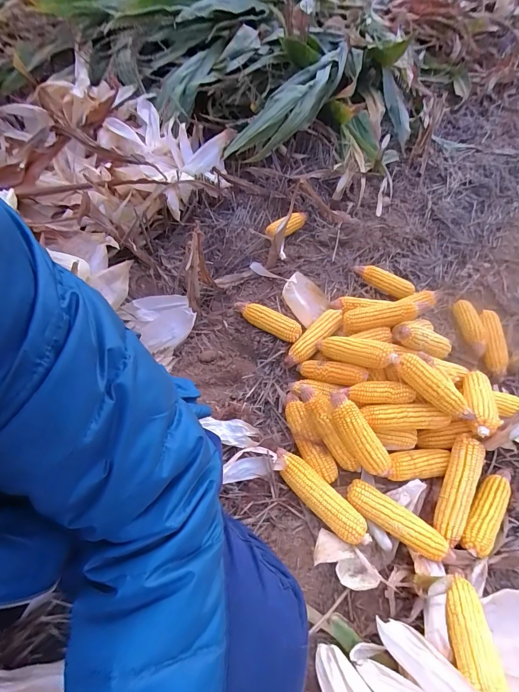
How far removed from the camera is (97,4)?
50.23 inches

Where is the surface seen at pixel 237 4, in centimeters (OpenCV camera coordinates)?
(-10.2, -159.8, 160.6)

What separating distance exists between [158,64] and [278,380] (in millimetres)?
1260

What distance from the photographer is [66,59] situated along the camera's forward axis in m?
1.269

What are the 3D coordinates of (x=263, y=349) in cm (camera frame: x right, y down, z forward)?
(1.0, 0.9, 85.7)

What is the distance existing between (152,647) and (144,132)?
1.349 metres

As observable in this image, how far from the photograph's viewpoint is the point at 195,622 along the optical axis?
21.4 centimetres

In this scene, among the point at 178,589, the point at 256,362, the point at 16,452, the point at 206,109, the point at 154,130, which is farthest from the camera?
the point at 206,109

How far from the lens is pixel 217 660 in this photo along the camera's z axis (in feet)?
0.716

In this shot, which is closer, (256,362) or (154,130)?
(256,362)

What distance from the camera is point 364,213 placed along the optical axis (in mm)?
1241

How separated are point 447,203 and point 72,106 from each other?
132.9cm

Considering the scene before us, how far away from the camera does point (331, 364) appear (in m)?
0.783

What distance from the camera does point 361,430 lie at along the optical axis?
65.5cm

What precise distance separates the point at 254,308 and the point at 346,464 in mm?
417

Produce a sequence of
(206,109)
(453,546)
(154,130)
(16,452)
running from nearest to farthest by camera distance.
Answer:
(16,452), (453,546), (154,130), (206,109)

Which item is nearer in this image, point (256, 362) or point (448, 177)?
point (256, 362)

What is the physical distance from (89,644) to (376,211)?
131.4cm

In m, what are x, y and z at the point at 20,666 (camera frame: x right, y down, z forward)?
(-0.339, 0.456, 0.488)

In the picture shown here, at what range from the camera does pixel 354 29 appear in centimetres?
178.5

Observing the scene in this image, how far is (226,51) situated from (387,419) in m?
1.494

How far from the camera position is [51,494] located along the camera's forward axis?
179mm

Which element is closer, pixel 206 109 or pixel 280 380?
pixel 280 380
